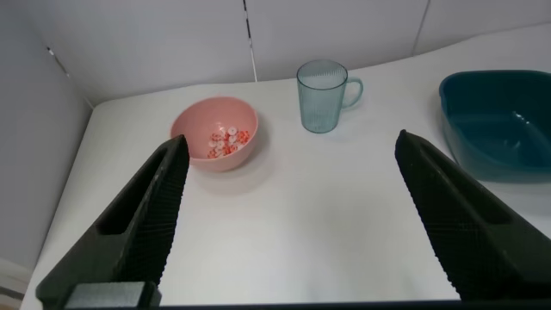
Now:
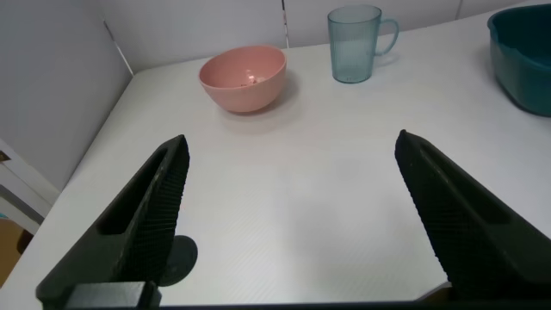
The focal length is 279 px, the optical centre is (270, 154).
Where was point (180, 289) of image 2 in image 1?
out of view
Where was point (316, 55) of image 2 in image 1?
[284, 92]
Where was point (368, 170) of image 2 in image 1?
[339, 240]
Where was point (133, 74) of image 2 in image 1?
[93, 107]
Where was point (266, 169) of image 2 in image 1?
[247, 238]
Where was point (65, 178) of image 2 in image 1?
[38, 253]
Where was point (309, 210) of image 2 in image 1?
[290, 286]
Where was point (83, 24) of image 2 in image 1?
[32, 69]
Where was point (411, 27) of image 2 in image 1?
[372, 59]
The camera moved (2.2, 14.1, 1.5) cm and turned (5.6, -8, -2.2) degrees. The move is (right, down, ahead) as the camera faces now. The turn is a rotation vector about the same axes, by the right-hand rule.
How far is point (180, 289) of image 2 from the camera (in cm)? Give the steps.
Match in image 1: out of view, so can't triangulate
Depth ≈ 27.4 cm
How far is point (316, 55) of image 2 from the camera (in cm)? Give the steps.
Match in image 1: (284, 92)
Lens distortion: small
Without the rotation = (284, 92) rotated by (-5.6, 8, 2.2) degrees = (325, 121)
Shift in y = 121 - 55 = 66 px
Pixels from centre = 121 - 154 = -33 px
Depth = (focal length · move down - pixels from centre · move ahead) / shift = (279 · 14.1 - (-33) · 1.5) / 66 = (3933.9 - (-49.5)) / 66 = 3983.4 / 66 = 60.4 cm
